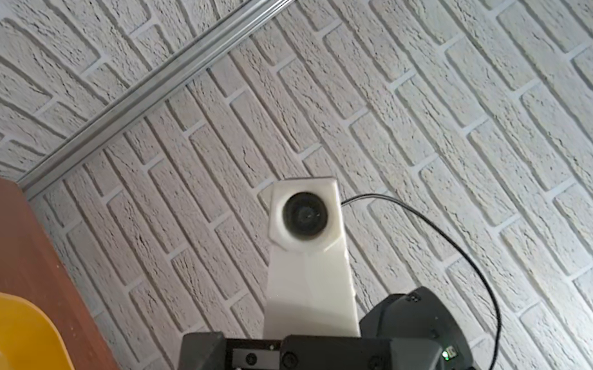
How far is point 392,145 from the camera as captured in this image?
0.75 m

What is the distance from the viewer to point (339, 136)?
75.8cm

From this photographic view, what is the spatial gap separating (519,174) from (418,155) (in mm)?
154

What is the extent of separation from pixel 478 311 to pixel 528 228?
14.2 centimetres

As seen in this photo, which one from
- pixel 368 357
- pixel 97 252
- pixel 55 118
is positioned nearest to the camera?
pixel 368 357

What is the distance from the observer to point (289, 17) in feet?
2.63

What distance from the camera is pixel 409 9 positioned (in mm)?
793

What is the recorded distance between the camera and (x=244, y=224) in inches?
29.14

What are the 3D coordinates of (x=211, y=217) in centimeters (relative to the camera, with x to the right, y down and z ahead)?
(-15.1, 5.6, 74.4)

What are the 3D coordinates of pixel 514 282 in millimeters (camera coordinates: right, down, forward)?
(336, 147, 699)

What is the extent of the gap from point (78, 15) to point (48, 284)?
35.9cm

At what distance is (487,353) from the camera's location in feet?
2.24

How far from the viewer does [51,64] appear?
603 mm

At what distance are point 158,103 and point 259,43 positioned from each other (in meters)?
0.20

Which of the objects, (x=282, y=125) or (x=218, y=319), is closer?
(x=218, y=319)

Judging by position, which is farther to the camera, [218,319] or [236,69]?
[236,69]

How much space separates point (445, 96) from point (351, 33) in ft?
0.61

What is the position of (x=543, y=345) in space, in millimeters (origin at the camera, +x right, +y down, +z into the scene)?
(375, 234, 681)

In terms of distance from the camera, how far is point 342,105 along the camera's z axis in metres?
0.77

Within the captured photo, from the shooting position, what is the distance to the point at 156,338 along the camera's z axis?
0.71m

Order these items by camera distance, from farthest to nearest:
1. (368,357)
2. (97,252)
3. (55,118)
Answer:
(97,252)
(55,118)
(368,357)

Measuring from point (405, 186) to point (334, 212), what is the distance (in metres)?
0.54

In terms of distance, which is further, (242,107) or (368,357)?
(242,107)
